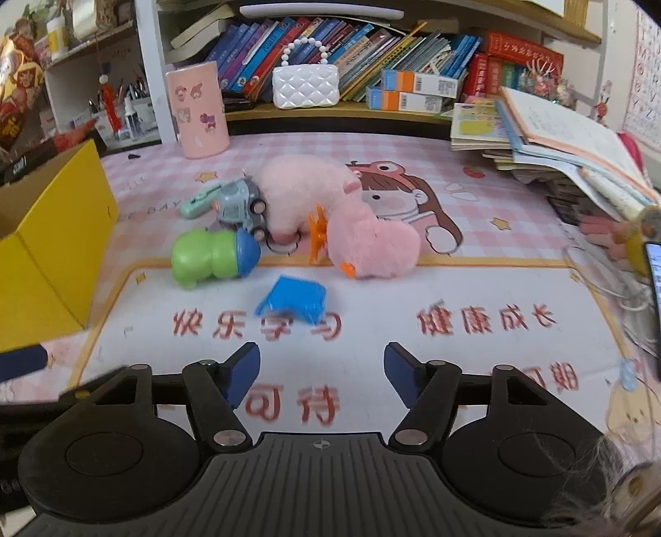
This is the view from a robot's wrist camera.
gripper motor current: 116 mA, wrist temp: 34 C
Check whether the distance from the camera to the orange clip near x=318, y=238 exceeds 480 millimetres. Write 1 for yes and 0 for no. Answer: 0
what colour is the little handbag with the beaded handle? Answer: White
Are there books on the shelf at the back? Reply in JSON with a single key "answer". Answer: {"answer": "yes"}
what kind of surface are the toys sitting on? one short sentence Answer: They're on a desk covered with a pink checked mat that has cartoon prints and Chinese characters.
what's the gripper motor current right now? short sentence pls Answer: The gripper motor current is 116 mA.
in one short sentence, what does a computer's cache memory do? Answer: It keeps frequently used data close to the processor so it can be accessed faster.
